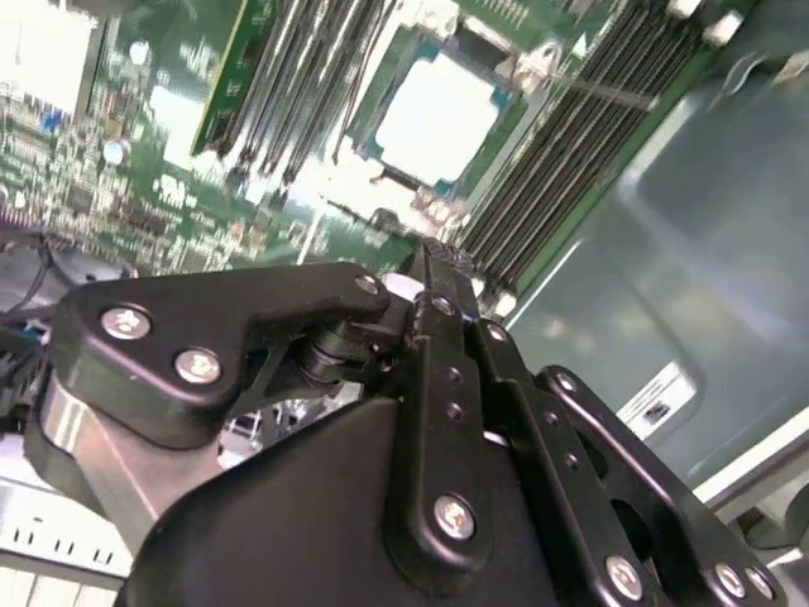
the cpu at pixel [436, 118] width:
4 centimetres.
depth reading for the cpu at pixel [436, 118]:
22 centimetres.
